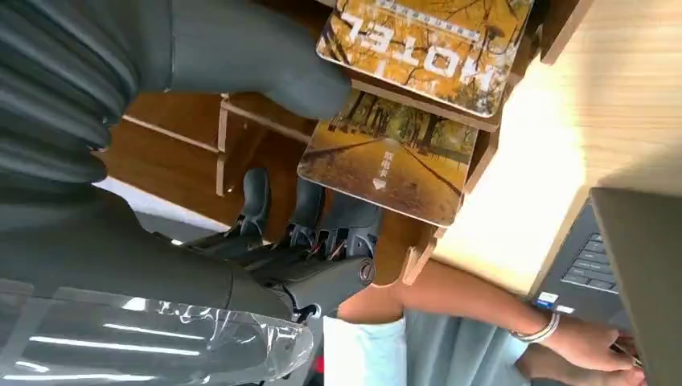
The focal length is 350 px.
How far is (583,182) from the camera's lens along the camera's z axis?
0.841 feet

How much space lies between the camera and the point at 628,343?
16.58 inches

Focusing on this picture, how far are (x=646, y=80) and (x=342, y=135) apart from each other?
176 millimetres

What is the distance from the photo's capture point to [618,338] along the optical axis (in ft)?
1.38

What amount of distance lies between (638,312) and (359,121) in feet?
0.49

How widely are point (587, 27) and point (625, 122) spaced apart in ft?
0.23

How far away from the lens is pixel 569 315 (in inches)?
16.67

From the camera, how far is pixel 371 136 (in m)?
0.13

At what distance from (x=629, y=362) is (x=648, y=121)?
0.36 meters

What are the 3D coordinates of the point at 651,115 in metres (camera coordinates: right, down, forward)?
(0.178, -0.046, 0.198)

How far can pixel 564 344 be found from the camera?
0.42 m

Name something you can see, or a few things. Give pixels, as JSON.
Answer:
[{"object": "glossy hotel card", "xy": [431, 45]}]

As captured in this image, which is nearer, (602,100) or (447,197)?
(447,197)

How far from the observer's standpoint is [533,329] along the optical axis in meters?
0.43

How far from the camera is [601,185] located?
25.2 centimetres

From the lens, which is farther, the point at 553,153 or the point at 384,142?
the point at 553,153

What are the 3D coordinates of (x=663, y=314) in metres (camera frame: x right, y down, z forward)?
(0.141, 0.052, 0.151)

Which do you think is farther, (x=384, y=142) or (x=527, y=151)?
(x=527, y=151)
